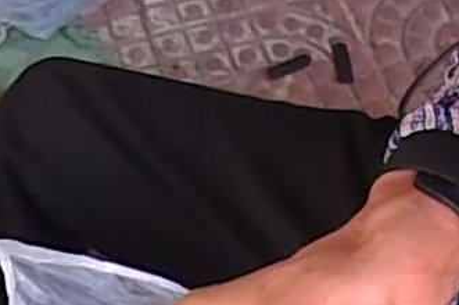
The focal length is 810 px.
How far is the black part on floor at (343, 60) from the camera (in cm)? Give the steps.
Endpoints: (337, 41), (346, 84)
Real size: about 5.4 cm
Apparent size = sqrt((346 - 337)^2 + (84 - 41)^2) = 44 px
Distance from the camera = focal length * real size / apparent size = 810 * 5.4 / 44 = 99.4 cm
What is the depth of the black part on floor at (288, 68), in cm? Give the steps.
Endpoints: (266, 76), (311, 58)
Real size: about 5.9 cm
Apparent size = sqrt((311 - 266)^2 + (76 - 58)^2) = 48 px
Distance from the camera = focal length * real size / apparent size = 810 * 5.9 / 48 = 99.6 cm
